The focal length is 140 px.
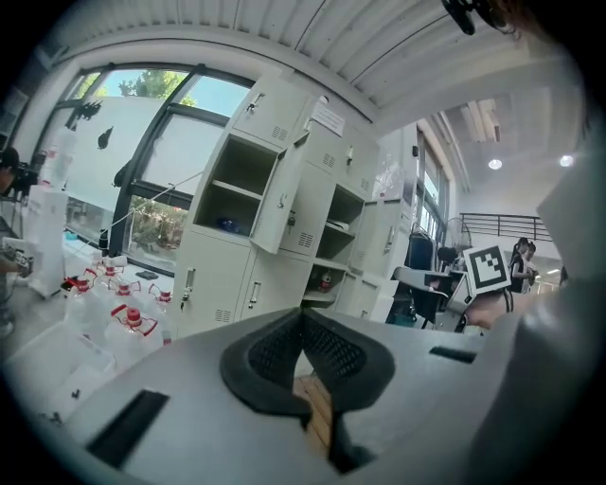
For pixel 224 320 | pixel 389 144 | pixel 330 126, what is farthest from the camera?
pixel 389 144

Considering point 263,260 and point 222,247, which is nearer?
point 222,247

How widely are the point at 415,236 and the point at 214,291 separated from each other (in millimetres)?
2572

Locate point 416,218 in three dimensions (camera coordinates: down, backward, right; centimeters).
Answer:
(-46.9, -264.6, 254.7)

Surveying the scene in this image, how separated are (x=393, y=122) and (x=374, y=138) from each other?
12.32 inches

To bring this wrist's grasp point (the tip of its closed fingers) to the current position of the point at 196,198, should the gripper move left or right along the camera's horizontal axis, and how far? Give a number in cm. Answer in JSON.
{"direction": "left", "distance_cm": 42.0}

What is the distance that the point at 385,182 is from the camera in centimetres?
101.0

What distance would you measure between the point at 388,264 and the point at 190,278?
2.931 feet

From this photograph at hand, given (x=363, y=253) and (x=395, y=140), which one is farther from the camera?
(x=395, y=140)

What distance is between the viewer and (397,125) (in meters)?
1.254

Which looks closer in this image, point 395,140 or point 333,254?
point 333,254

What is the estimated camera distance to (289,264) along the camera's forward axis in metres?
0.665

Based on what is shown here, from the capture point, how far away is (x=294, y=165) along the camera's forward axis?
447 millimetres

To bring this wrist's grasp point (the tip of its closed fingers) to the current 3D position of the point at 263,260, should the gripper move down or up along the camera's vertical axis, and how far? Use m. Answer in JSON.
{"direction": "down", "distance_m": 0.042}

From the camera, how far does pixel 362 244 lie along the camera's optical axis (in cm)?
81.1

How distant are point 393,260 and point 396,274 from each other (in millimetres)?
873

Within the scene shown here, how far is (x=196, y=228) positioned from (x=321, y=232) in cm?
56.5

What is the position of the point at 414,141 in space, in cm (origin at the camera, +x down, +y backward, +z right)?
(-183.1, -193.2, 211.1)

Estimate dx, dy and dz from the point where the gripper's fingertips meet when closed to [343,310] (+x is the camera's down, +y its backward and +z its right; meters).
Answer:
(0.390, -0.709, 0.255)

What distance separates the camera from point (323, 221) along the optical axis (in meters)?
0.719

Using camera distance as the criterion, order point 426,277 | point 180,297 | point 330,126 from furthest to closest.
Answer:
1. point 330,126
2. point 180,297
3. point 426,277

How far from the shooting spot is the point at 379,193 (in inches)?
37.45

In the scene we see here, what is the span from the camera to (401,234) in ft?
3.135

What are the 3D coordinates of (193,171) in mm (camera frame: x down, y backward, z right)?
(-598, -1016, -950)

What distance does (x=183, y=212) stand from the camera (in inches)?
41.99

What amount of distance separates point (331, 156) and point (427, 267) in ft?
7.903

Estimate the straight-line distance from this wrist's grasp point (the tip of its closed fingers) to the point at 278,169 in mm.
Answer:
585
